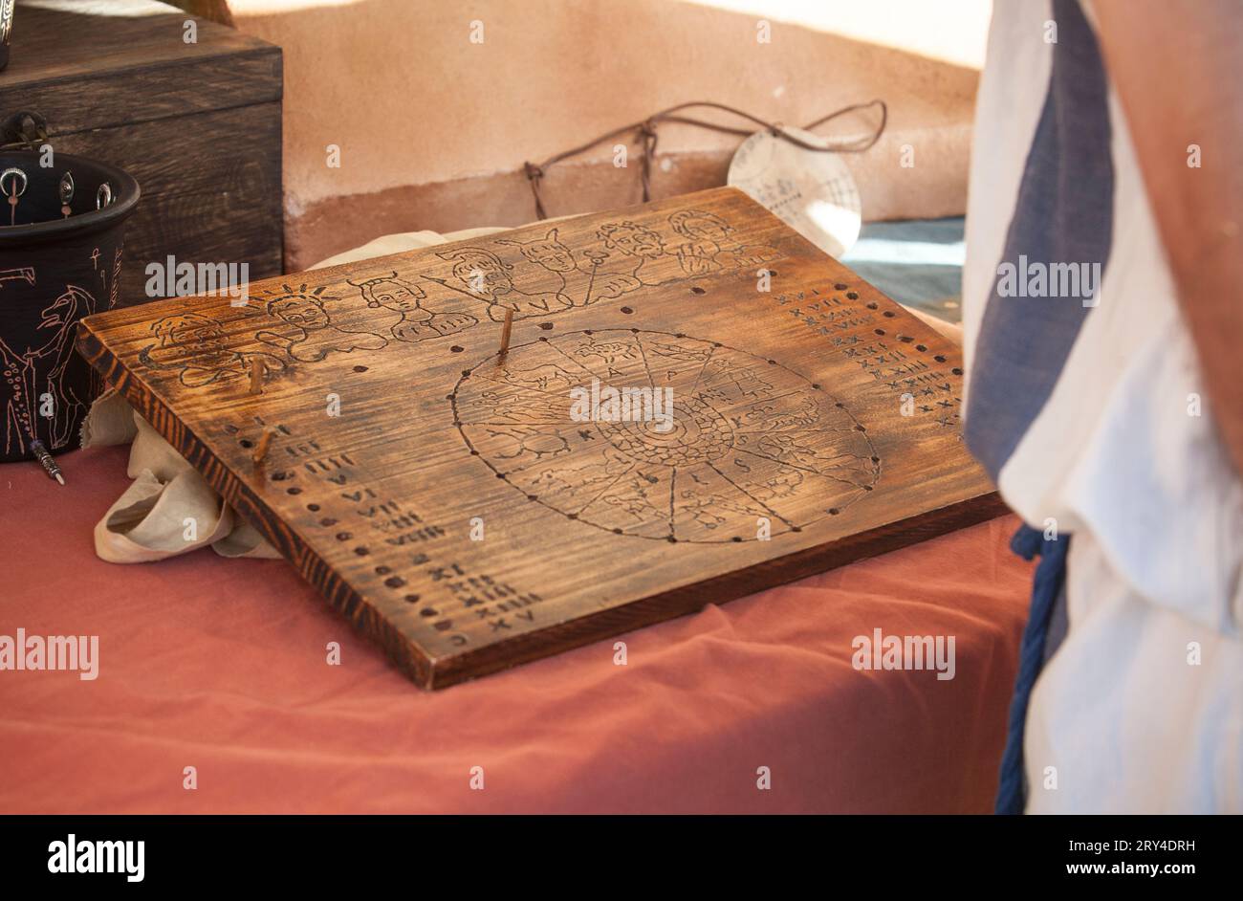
Q1. How long is the carved zodiac circle at (663, 436) in actual size (m)?
A1. 0.20

Q2. Length of the straight line joining the leather cord at (675, 115) and the carved zodiac circle at (663, 436) (m)?
A2. 0.68

Q3. What's the camera depth reading for the leather cord at (675, 115) (m)?
A3. 1.63

